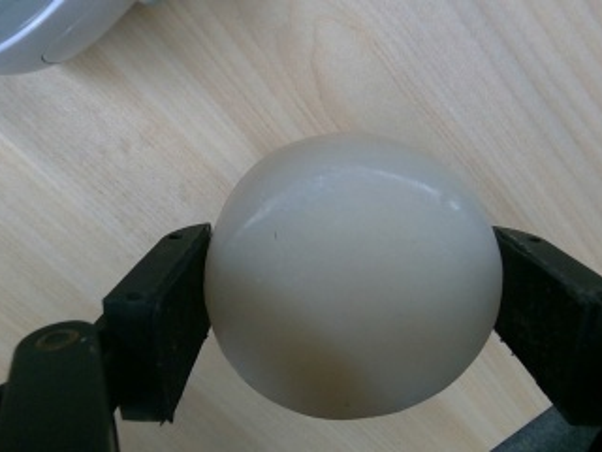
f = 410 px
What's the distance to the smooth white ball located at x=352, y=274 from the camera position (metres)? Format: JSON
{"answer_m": 0.076}

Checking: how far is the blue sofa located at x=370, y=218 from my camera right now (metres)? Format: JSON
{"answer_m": null}

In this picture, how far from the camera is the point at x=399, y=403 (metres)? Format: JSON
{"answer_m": 0.083}

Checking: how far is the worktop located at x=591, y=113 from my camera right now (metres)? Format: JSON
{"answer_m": 0.168}

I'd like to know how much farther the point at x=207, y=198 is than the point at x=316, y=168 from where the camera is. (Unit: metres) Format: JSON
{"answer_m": 0.097}

